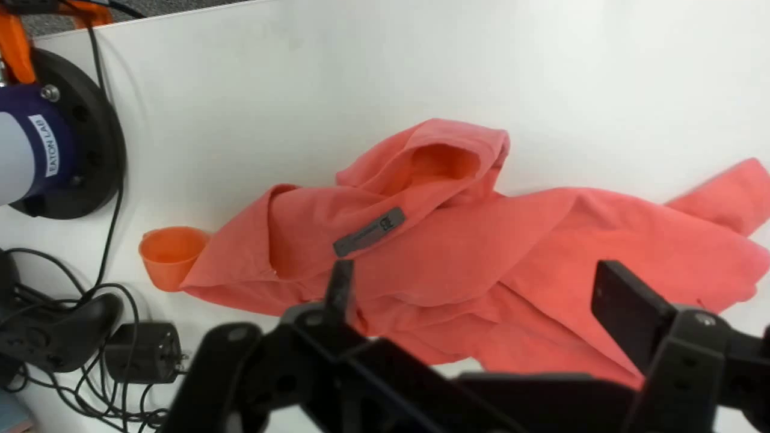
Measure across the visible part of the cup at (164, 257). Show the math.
Actual span ≈ 5.8 cm
Edges: (151, 281), (182, 226)
Apparent span = √((182 - 151)² + (281 - 226)²) = 63 px
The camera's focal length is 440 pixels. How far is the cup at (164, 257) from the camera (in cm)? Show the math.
Depth = focal length × actual span / apparent span = 440 × 5.8 / 63 = 40.5 cm
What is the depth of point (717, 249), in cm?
35.4
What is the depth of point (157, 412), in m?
0.513
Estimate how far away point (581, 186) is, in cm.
37.8
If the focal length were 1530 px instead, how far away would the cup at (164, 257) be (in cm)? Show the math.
Depth = focal length × actual span / apparent span = 1530 × 5.8 / 63 = 140.9 cm
